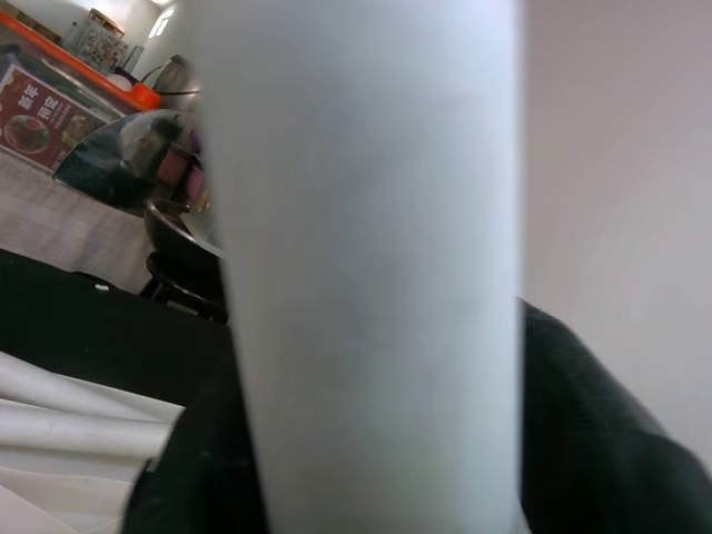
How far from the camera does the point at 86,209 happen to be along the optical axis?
1.088 meters

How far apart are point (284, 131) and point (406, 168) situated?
0.058 feet

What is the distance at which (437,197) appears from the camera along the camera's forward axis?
0.210 ft

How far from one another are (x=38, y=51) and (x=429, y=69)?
1256mm

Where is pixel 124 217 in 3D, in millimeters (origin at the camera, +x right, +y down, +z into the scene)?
(-593, -124, 1129)

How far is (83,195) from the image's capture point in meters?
1.081

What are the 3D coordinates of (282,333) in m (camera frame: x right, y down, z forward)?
(-0.011, 0.009, 0.065)

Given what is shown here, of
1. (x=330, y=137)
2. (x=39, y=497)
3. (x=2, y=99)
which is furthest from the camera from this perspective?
(x=2, y=99)

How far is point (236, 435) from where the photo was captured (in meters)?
0.061

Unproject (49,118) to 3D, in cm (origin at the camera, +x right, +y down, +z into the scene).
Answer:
(-70.5, -33.6, 102.0)

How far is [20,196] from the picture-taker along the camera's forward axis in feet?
3.355

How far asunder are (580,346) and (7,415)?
392 millimetres

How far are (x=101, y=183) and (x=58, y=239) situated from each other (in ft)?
0.559

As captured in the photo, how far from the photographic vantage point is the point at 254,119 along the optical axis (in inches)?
2.56

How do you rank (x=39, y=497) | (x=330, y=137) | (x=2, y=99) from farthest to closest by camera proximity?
1. (x=2, y=99)
2. (x=39, y=497)
3. (x=330, y=137)

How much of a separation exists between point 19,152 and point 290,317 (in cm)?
124.5

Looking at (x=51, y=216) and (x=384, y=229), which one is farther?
(x=51, y=216)

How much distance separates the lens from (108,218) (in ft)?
3.661

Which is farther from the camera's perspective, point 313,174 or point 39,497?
point 39,497

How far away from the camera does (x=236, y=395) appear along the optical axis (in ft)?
0.220

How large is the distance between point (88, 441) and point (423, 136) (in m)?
0.387

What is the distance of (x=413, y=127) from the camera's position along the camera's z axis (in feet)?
0.203
